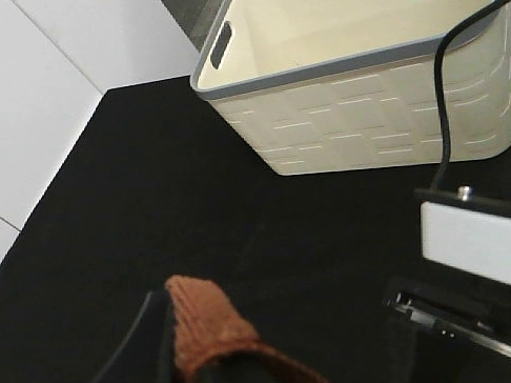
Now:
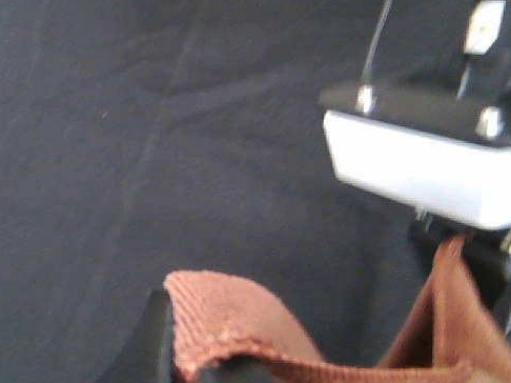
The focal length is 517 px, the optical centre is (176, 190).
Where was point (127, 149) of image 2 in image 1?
hidden
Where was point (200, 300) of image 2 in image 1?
moved
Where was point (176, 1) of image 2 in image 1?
[243, 195]
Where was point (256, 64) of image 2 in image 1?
[318, 258]
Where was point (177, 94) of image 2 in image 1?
[242, 280]
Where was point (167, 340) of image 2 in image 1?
on the gripper
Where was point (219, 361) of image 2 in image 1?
on the gripper
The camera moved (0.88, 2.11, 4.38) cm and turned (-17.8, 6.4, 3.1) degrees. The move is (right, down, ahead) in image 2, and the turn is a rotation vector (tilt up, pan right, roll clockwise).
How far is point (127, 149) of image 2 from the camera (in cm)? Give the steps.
Same point in image 1: hidden, so can't triangulate
Estimated depth ≈ 67.9 cm
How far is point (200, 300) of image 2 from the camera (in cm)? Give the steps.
Same point in image 1: it moved, so can't triangulate
Estimated depth ≈ 10.9 cm
